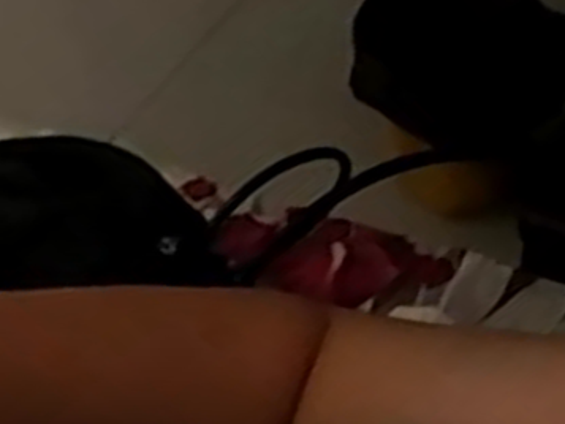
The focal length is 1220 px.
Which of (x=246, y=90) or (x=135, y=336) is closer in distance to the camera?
(x=135, y=336)

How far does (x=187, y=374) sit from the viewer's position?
1.271 feet

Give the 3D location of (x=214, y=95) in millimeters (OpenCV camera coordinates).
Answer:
(-82, -141, 1489)

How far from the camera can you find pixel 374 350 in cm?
40.0

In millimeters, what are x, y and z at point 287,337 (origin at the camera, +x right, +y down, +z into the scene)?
(2, 43, 416)

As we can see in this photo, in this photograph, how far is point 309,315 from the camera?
1.412 ft

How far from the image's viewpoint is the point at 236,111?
1478 mm

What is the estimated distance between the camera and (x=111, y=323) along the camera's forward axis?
1.266ft

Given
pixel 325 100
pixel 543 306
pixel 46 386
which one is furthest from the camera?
pixel 325 100

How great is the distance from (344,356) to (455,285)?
319mm

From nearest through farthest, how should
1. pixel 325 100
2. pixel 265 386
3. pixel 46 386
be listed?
pixel 46 386
pixel 265 386
pixel 325 100

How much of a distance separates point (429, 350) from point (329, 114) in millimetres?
1038

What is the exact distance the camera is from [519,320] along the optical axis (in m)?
0.692

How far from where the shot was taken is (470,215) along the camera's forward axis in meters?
1.447

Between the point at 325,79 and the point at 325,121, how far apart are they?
0.163ft

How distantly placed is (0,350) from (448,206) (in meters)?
1.131

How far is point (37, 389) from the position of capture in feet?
1.178

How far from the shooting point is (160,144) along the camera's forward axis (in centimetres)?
155.0

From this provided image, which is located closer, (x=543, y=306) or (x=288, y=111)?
(x=543, y=306)

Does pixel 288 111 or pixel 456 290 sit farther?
pixel 288 111

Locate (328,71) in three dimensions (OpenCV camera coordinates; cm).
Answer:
(5.2, -16.0, 139.5)

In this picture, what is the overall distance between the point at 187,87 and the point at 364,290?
835 millimetres
